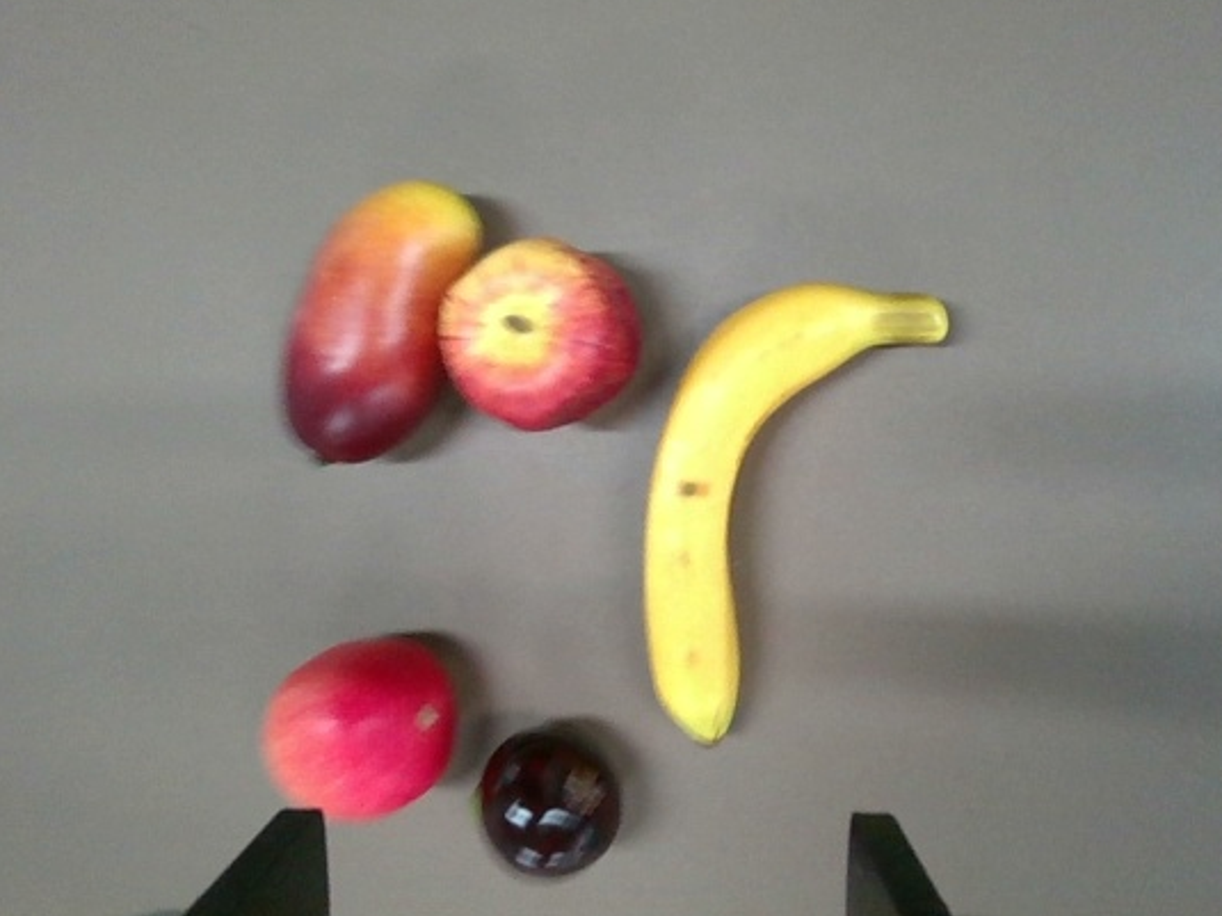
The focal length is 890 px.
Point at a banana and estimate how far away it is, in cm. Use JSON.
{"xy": [780, 343], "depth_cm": 31.6}
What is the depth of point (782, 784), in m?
0.375
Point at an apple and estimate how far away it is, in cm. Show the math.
Position in the image: (540, 320)
Endpoints: (451, 378), (626, 290)
Apparent span = sqrt((626 - 451)^2 + (378 - 290)^2) = 196 px
Actual span ≈ 7.2 cm
Depth = focal length * actual span / apparent span = 890 * 7.2 / 196 = 32.7 cm
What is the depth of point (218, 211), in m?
0.407
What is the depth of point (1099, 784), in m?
0.342
